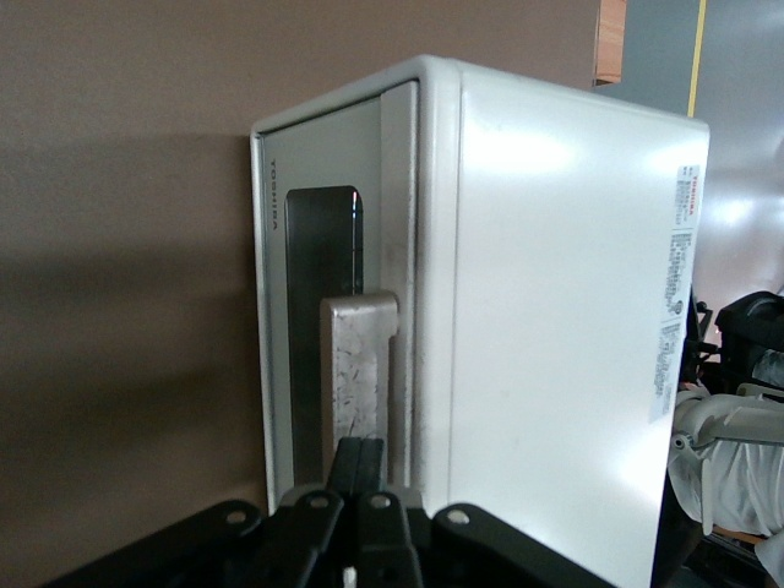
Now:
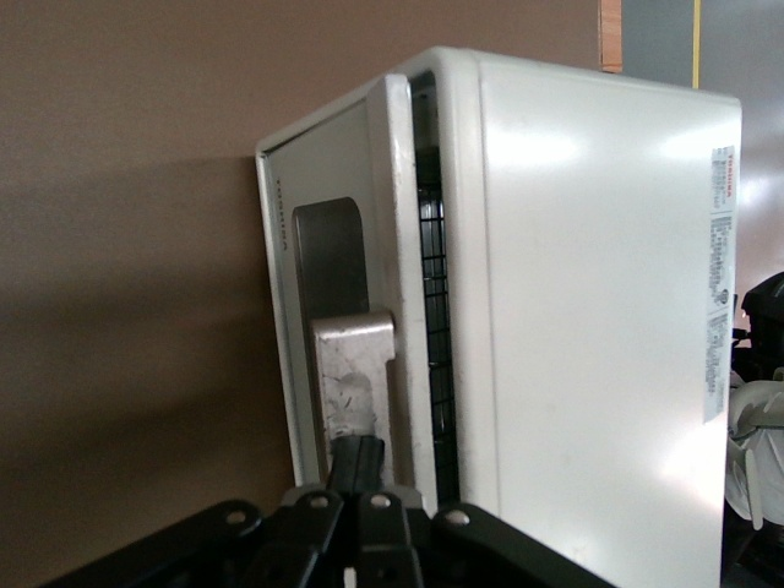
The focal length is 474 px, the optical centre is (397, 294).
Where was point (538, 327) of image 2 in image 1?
[498, 320]
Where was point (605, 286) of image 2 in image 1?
[565, 288]
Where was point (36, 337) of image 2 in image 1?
[23, 293]
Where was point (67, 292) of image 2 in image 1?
[57, 252]
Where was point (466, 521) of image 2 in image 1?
on the gripper
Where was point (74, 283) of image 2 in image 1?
[64, 244]
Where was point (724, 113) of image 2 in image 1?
[693, 136]
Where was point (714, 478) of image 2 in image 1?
[654, 473]
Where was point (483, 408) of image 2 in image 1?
[440, 389]
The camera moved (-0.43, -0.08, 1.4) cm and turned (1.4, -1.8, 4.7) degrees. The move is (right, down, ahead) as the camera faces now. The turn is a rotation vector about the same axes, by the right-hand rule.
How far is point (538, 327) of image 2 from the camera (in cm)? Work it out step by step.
In image 1: (498, 320)
Lens distortion: small
Without the rotation = (498, 320) rotated by (-1.4, 1.8, -4.7) degrees = (516, 323)
Parallax in x = 516 - 538 = -22 px
Pixels from centre = 516 - 397 = 119 px
Depth = (focal length × move right - pixels from centre × move ahead) / parallax = (474 × (-0.43) - 119 × 1.4) / (-22) = (-203.82 - 166.6) / (-22) = -370.42 / (-22) = 16.8 cm
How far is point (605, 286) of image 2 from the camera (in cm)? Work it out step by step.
In image 1: (565, 288)
Lens distortion: small
Without the rotation = (565, 288) rotated by (-1.4, 1.8, -4.7) degrees = (581, 285)
Parallax in x = 581 - 605 = -24 px
Pixels from centre = 581 - 397 = 184 px
Depth = (focal length × move right - pixels from centre × move ahead) / parallax = (474 × (-0.43) - 184 × 1.4) / (-24) = (-203.82 - 257.6) / (-24) = -461.42 / (-24) = 19.2 cm
